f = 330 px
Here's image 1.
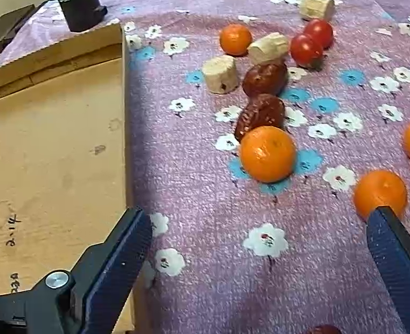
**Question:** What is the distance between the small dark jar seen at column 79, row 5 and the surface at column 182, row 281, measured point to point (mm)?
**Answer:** 386

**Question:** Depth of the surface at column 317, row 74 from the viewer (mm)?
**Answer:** 275

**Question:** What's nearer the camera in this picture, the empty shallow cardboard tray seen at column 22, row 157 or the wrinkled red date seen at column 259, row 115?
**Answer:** wrinkled red date

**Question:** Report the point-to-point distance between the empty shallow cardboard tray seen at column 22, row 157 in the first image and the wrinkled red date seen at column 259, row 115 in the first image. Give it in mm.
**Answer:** 218

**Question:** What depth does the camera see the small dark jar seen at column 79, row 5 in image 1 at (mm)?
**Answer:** 396

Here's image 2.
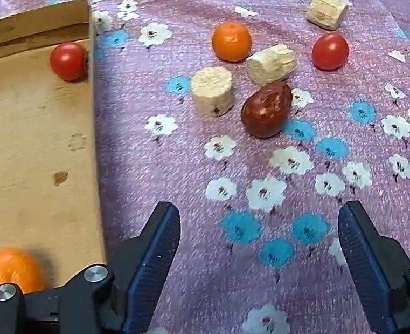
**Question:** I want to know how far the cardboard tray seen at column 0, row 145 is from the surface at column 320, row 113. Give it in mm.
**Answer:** 243

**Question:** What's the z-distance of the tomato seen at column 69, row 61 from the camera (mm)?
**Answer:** 229

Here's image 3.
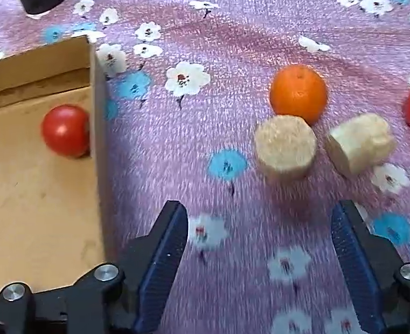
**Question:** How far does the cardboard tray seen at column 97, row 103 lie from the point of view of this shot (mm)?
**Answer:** 169

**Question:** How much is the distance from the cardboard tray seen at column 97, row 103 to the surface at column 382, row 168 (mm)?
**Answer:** 159

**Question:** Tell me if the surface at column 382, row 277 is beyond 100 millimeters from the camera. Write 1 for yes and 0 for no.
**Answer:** 0

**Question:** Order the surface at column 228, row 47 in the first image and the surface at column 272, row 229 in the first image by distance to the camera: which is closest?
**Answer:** surface at column 272, row 229 in the first image

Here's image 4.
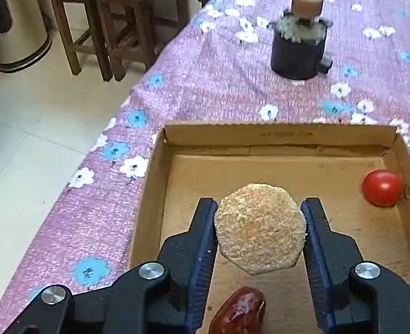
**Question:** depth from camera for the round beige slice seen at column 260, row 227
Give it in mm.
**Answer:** 105

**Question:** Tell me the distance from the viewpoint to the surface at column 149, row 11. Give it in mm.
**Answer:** 1204

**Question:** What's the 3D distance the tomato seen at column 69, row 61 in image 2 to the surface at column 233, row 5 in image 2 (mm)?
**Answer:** 148

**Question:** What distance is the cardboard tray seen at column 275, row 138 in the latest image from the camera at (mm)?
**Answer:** 268

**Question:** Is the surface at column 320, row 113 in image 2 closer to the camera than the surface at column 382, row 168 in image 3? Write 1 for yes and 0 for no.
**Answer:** 0

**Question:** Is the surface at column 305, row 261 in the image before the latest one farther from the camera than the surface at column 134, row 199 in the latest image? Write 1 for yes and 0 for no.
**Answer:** 0

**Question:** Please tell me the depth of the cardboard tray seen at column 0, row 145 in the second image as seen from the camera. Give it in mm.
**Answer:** 217

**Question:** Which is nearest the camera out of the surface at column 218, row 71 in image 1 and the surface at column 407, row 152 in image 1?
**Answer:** surface at column 407, row 152 in image 1

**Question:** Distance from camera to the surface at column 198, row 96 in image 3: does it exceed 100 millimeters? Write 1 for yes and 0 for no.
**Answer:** 1

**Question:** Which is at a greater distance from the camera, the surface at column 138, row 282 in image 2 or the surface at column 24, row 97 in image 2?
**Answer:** surface at column 24, row 97 in image 2

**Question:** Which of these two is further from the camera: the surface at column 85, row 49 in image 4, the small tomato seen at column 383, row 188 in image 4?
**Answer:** surface at column 85, row 49 in image 4

